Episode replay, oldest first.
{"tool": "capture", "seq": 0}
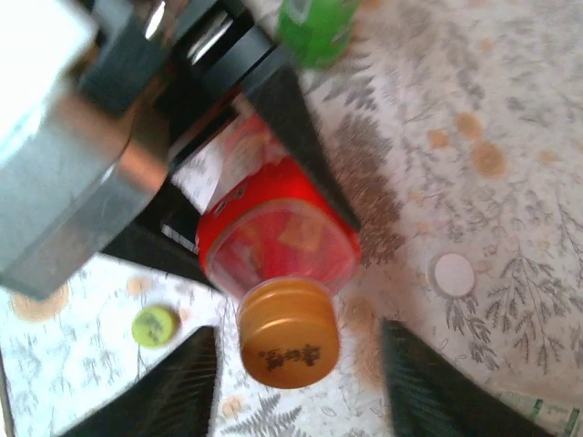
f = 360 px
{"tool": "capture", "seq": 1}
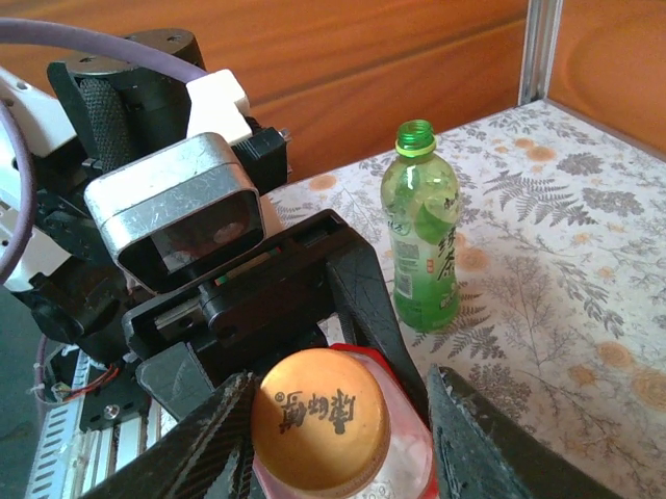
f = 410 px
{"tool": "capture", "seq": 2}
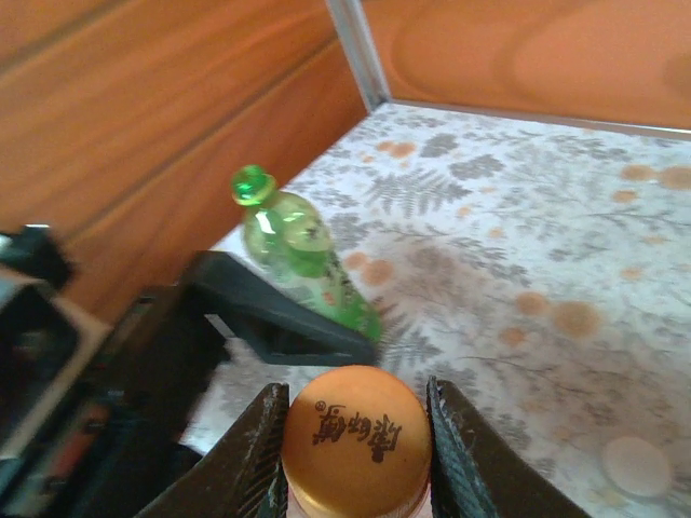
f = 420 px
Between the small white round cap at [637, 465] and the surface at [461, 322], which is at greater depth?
surface at [461, 322]
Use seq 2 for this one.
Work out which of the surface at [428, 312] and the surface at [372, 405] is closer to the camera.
surface at [372, 405]
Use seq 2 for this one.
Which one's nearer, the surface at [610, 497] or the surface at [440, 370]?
surface at [610, 497]
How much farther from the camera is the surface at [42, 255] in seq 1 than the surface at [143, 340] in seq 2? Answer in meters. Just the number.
0.197
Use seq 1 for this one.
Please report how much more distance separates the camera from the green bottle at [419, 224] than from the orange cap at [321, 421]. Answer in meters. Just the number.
0.246
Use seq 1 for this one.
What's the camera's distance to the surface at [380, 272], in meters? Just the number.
0.156
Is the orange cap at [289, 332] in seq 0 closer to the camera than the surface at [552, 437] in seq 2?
Yes.
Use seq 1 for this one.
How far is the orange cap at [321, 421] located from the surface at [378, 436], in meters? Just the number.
0.012
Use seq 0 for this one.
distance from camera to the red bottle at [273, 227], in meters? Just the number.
0.124
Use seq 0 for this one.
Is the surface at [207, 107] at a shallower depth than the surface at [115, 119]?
No.
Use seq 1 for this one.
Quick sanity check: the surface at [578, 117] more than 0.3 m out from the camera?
Yes.
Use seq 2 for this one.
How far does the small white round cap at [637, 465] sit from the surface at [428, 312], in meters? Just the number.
0.208
